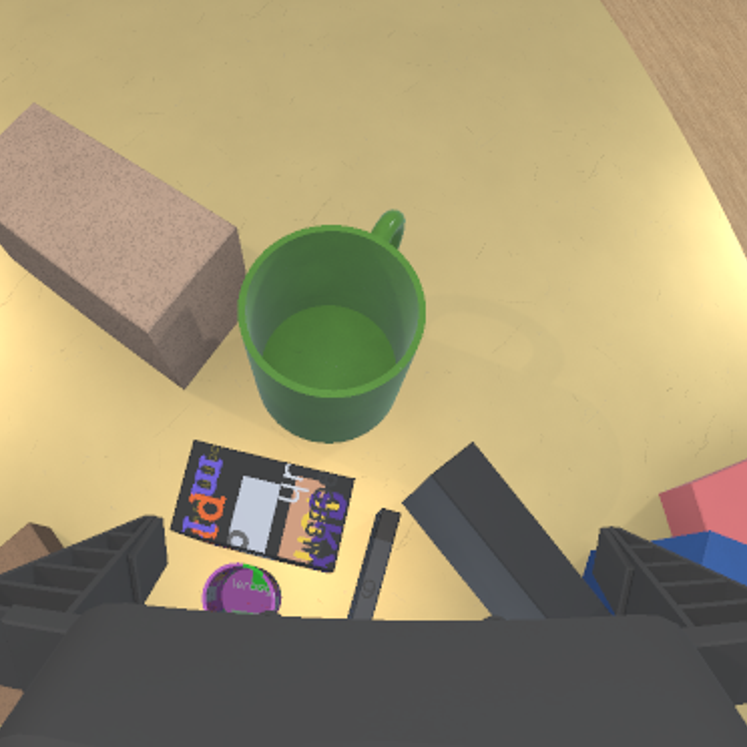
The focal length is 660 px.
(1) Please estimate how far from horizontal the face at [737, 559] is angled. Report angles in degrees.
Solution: 0
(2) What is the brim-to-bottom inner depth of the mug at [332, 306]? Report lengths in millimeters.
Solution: 79
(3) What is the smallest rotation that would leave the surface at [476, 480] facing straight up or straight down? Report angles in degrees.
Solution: 0
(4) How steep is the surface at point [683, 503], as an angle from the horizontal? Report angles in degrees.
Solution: 90
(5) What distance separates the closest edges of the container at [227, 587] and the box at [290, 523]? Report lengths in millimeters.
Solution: 5
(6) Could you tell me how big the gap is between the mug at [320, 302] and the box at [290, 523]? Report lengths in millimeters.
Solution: 27
